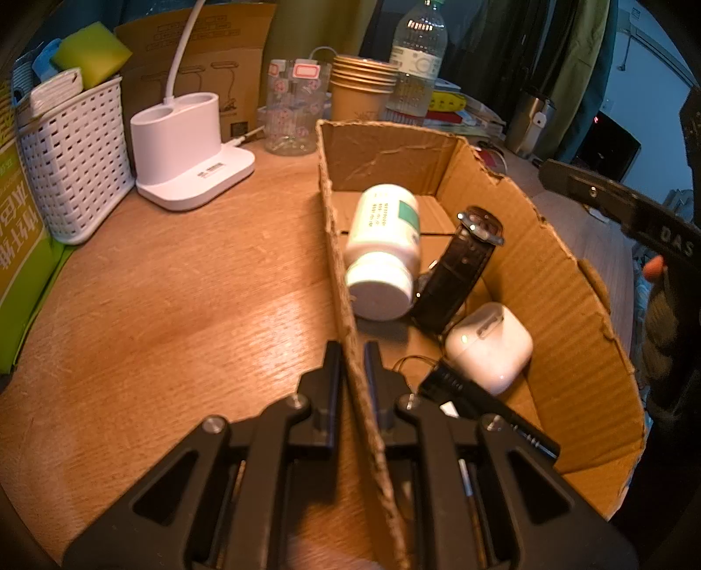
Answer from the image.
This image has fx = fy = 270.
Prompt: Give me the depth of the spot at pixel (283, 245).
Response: about 6.9 inches

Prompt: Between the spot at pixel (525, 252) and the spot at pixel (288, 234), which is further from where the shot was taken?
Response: the spot at pixel (288, 234)

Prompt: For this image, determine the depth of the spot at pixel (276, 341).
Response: about 5.2 inches

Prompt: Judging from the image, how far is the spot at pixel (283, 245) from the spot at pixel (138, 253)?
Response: about 4.3 inches

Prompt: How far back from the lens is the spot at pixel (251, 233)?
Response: about 6.9 inches

